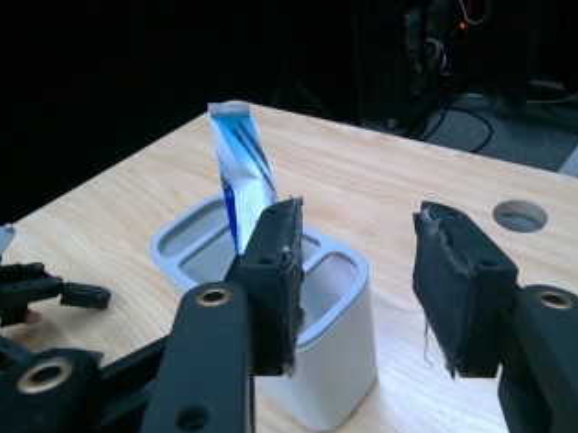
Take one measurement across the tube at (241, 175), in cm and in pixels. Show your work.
Real size ≈ 3.1 cm
Opposite edges: (220, 179), (269, 170)
Size in the image = √((269 − 220)² + (179 − 170)²) = 50 px
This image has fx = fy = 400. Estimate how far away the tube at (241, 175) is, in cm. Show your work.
Distance from the camera = focal length × real size ÷ size in the image = 400 × 3.1 ÷ 50 = 24.8 cm
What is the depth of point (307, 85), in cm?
157.7
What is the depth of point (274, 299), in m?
0.075
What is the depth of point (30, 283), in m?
0.345
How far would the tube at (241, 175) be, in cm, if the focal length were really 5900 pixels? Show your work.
Distance from the camera = focal length × real size ÷ size in the image = 5900 × 3.1 ÷ 50 = 365.8 cm
